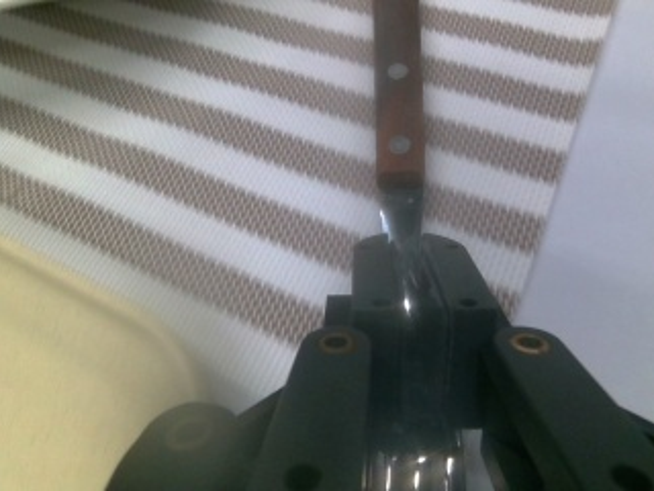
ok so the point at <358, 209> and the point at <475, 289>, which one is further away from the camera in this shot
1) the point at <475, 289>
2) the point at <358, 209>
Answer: 2
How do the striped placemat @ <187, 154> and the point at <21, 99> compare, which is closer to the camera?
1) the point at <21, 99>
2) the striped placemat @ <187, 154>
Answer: 2
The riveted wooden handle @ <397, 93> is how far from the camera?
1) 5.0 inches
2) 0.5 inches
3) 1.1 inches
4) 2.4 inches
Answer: 1
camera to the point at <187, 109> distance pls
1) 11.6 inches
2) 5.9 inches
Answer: 2
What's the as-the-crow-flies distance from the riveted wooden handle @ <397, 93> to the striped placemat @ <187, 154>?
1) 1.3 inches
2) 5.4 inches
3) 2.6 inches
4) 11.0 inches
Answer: 3
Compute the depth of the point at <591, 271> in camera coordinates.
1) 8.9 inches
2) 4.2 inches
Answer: 2
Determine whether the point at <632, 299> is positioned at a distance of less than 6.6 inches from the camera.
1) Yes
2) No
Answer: 1
